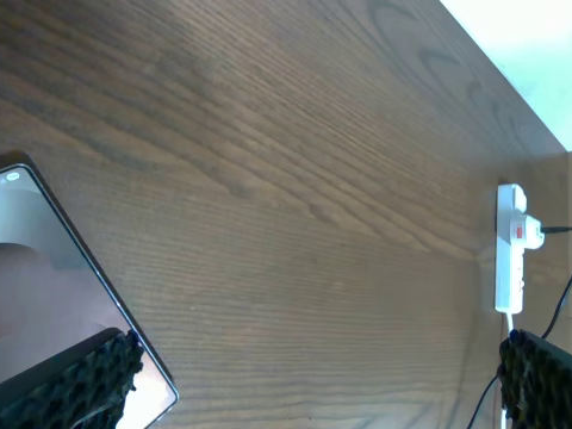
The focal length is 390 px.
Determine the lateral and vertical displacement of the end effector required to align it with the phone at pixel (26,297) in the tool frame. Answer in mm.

Aligning the claw with the phone at pixel (26,297) in gripper coordinates takes 144 mm to the left and 47 mm down.

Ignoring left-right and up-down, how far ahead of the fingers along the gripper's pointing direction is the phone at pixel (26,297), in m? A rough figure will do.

Along where the gripper points, the separation between its tips and the phone at pixel (26,297) is 0.08 m.

